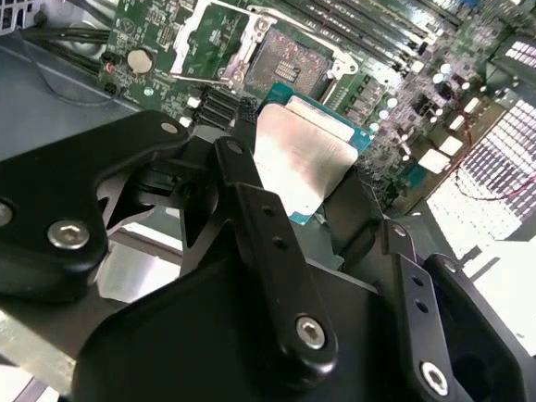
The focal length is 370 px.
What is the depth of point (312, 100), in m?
0.138
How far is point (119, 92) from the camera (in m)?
0.326
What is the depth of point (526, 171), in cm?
24.8
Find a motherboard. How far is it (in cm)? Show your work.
Position in the image: (388, 41)
Opposite edges: (101, 82), (484, 82)
Size in pixels = 484 - 101 = 383 px
True size ~ 33.1 cm
Distance = focal length * true size / size in pixels = 370 * 33.1 / 383 = 32.0 cm
